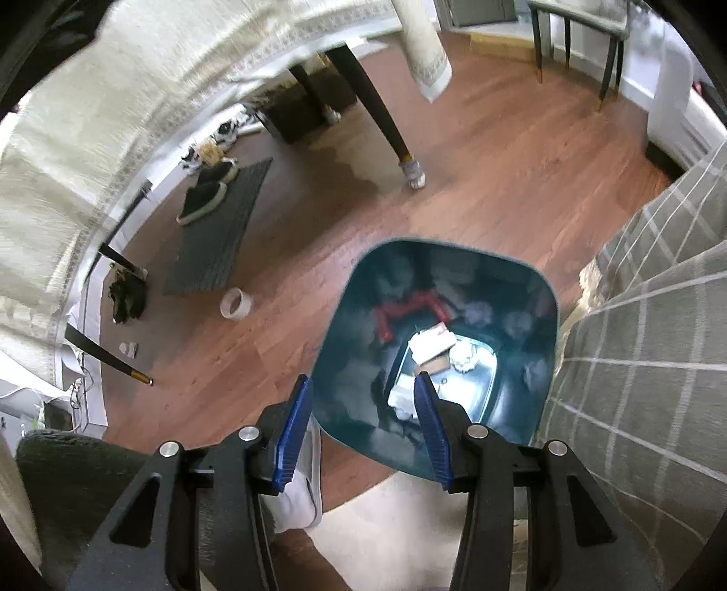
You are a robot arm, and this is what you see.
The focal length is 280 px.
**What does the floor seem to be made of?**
reddish-brown wood or wood-look laminate

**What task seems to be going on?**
picking up or placing items in a bin

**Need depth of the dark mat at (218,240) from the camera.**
33.6in

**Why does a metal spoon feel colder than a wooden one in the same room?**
Metal conducts heat away from your hand faster than wood does.

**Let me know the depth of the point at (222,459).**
2.4in

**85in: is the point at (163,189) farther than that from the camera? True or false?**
false

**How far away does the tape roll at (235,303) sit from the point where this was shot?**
28.3in

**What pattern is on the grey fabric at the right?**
pale crossing lines, like a plaid

